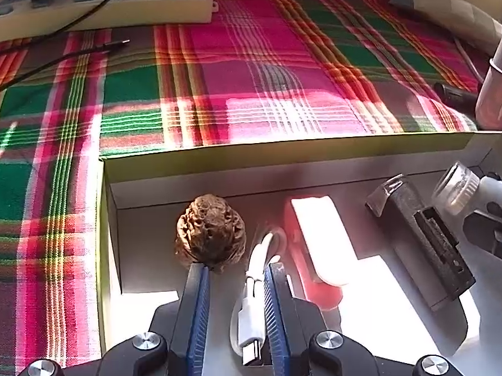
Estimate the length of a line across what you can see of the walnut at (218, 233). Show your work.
Actual span ≈ 2.7 cm
Edge pixels: (177, 222), (245, 241)
Span in pixels = sqrt((245 - 177)^2 + (241 - 222)^2) = 71 px
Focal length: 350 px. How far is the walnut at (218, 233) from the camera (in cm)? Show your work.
Distance = focal length * actual span / span in pixels = 350 * 2.7 / 71 = 13.3 cm
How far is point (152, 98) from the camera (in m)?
0.206
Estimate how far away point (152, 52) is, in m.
0.238
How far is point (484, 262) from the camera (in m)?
0.157
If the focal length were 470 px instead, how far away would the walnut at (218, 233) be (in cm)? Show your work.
Distance = focal length * actual span / span in pixels = 470 * 2.7 / 71 = 17.9 cm
